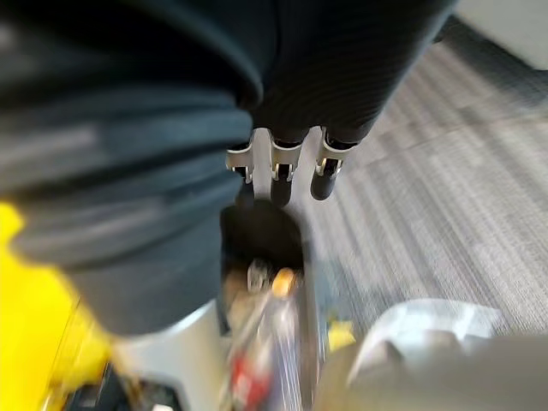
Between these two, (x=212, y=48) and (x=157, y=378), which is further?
(x=157, y=378)

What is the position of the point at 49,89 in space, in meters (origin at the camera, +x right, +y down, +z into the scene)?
(-0.034, -0.020, 0.040)

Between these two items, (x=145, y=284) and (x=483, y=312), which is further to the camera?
(x=483, y=312)

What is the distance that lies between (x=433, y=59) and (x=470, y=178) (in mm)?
445

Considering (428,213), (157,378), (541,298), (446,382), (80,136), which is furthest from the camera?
(428,213)

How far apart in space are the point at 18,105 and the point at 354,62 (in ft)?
0.213

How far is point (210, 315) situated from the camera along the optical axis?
7.5 centimetres

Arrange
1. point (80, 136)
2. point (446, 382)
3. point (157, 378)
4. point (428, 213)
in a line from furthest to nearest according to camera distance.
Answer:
1. point (428, 213)
2. point (446, 382)
3. point (157, 378)
4. point (80, 136)

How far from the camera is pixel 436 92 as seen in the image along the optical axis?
2.414ft

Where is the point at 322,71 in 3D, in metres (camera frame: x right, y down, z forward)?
(0.014, -0.035, 0.062)

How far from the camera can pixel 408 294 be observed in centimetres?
53.8

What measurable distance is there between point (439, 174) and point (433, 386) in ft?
1.938

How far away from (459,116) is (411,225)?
1.111 feet

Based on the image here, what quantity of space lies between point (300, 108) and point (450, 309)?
584 mm

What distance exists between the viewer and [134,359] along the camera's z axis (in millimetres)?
68

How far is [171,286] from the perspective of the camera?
6.4cm

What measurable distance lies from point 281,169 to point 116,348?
10.8 cm

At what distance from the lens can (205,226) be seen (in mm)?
66

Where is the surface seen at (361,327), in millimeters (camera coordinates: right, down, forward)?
(202, 236, 546)

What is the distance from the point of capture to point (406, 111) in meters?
0.748

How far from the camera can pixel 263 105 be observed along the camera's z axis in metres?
0.074

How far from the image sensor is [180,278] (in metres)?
0.064
